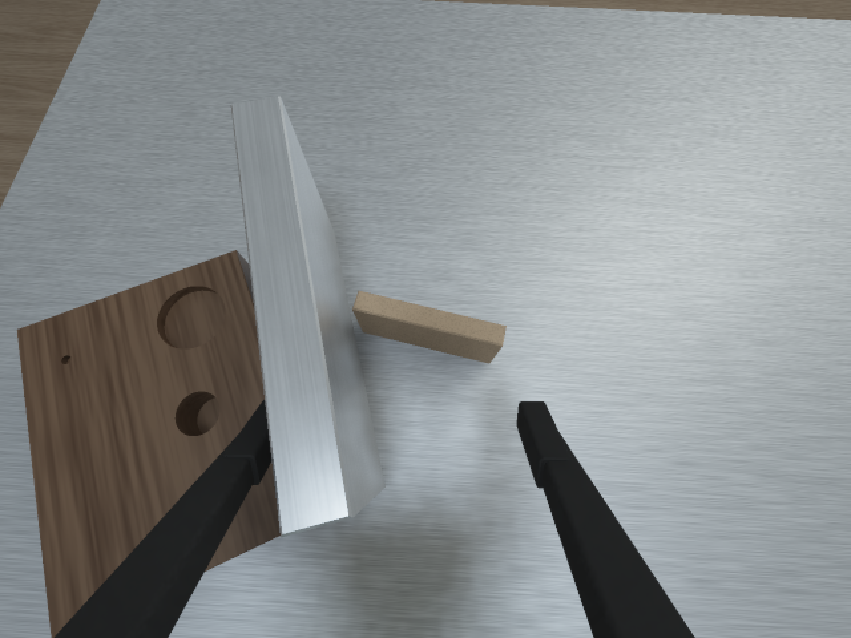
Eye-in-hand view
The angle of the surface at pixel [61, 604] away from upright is 90°.
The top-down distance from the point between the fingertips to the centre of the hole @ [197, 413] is 10 cm.
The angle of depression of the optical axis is 71°.
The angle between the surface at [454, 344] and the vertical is 0°.
